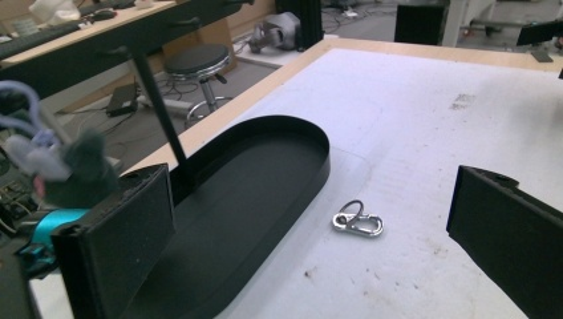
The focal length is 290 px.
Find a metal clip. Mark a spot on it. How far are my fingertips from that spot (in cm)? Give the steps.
Where the fingertips would meet: pixel (306, 178), depth ≈ 11.4 cm
Metal clip: pixel (344, 221), depth ≈ 28.4 cm
Ahead = object depth - fingertip depth = 28.4 - 11.4 = 17.0 cm
Right of the fingertips ≈ 5.2 cm
Down from the fingertips ≈ 5.3 cm
Straight-line distance = √(ahead² + right² + down²) = √(17.0² + 5.2² + 5.3²) = 18.6 cm
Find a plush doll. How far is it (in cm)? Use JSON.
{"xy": [73, 174], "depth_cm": 19.8}
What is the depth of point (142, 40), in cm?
23.7
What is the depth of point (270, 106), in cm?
48.6
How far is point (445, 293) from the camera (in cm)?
22.5
